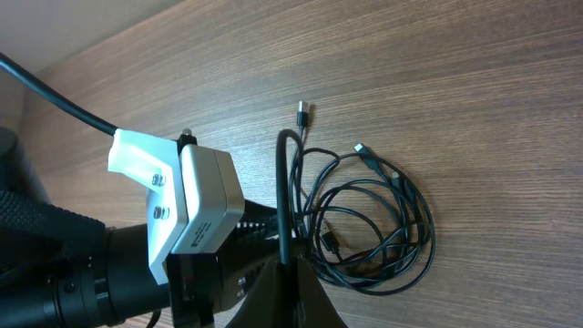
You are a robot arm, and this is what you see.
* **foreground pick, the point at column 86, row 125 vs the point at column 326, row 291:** point at column 326, row 291
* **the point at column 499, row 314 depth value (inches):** 9
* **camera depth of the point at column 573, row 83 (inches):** 9
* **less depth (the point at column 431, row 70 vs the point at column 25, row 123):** point at column 431, row 70
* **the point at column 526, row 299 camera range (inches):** 9
